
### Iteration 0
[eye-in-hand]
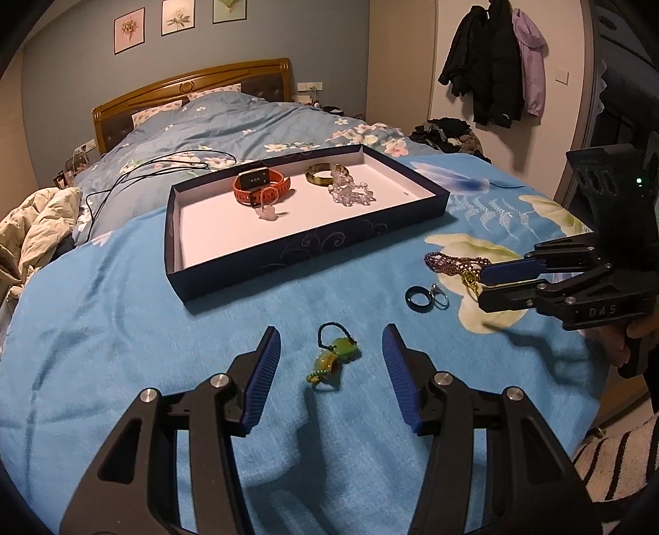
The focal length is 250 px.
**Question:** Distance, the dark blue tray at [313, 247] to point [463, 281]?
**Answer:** It's about 13.6 centimetres.

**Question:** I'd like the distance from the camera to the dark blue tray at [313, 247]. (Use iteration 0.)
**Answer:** Close to 21.3 centimetres.

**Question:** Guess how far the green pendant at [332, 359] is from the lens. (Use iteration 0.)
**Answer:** Roughly 14.0 centimetres from the viewpoint.


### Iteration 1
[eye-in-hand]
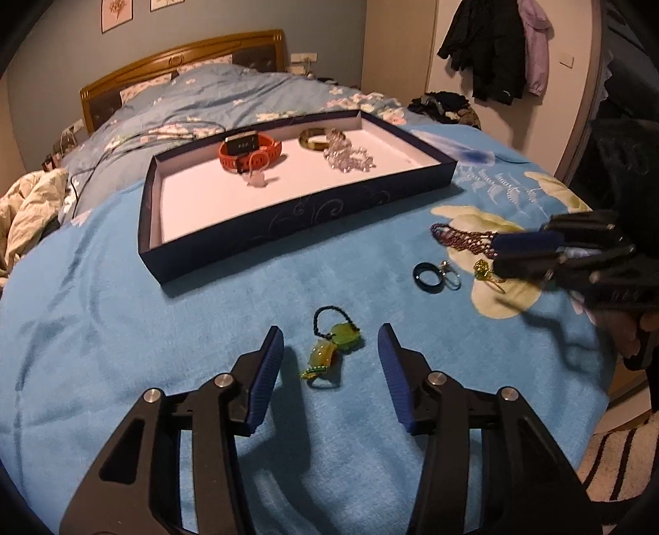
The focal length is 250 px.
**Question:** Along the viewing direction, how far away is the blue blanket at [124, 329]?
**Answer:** That's 12.3 centimetres.

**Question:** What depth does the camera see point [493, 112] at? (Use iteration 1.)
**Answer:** The depth is 116.7 centimetres.

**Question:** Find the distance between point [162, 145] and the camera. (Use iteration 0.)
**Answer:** About 73.8 centimetres from the camera.


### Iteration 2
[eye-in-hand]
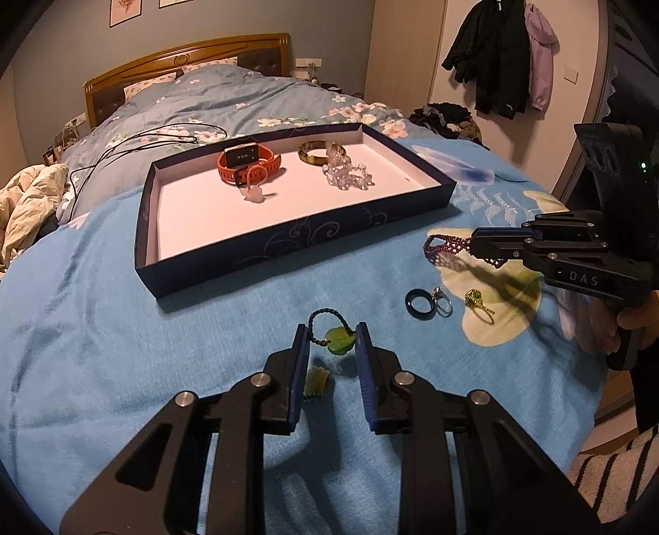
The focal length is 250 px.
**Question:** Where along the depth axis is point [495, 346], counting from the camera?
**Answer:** Depth: 14.5 centimetres.

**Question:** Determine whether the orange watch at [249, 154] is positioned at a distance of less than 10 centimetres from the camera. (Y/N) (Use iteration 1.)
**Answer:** N.

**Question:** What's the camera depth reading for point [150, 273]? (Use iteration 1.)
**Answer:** The camera is 14.0 centimetres from point [150, 273].

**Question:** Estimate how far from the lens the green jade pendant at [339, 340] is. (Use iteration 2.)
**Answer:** 12.1 centimetres.

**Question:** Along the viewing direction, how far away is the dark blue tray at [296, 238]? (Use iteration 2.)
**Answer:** About 18.1 centimetres from the camera.

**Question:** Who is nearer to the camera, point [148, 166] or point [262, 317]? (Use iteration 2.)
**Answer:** I'd say point [262, 317].

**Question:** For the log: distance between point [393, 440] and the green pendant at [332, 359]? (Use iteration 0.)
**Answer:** Somewhere around 6.0 centimetres.

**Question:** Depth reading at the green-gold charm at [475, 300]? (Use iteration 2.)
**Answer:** I'd say 16.6 centimetres.

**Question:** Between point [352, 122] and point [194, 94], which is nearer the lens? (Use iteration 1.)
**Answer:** Looks like point [352, 122].

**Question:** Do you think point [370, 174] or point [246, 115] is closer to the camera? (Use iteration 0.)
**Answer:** That would be point [370, 174].

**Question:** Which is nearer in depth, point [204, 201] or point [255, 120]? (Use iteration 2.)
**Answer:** point [204, 201]

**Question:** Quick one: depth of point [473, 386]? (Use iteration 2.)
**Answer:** It's 12.6 centimetres away.

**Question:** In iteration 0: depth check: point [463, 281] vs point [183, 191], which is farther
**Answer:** It's point [183, 191].

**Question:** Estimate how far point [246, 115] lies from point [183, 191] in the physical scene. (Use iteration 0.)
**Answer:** My estimate is 114.1 centimetres.

